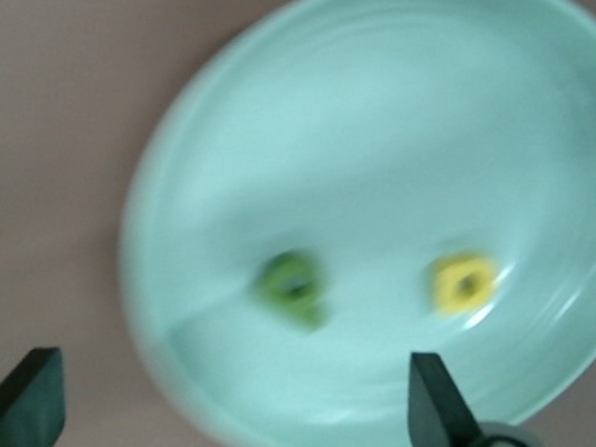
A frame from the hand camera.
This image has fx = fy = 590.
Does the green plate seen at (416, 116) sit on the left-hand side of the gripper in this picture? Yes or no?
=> No.
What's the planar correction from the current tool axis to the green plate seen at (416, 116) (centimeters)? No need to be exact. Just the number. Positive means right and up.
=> (6, 7)
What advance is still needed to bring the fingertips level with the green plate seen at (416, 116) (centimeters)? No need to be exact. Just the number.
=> 6
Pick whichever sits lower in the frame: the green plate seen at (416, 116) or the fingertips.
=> The fingertips.
